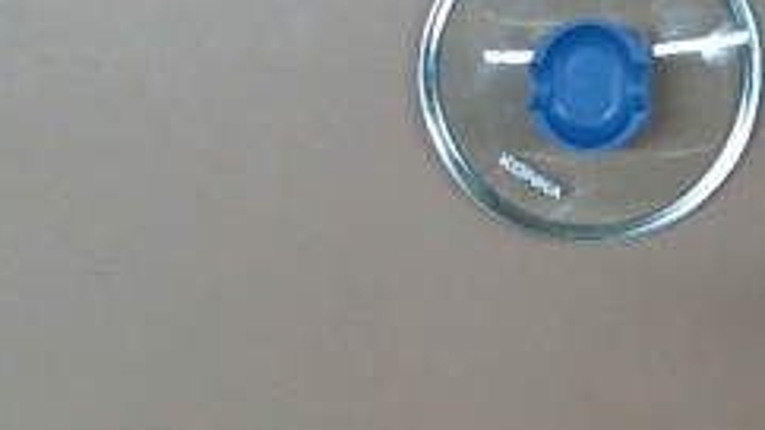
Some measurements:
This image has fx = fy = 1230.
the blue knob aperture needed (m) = 0.05
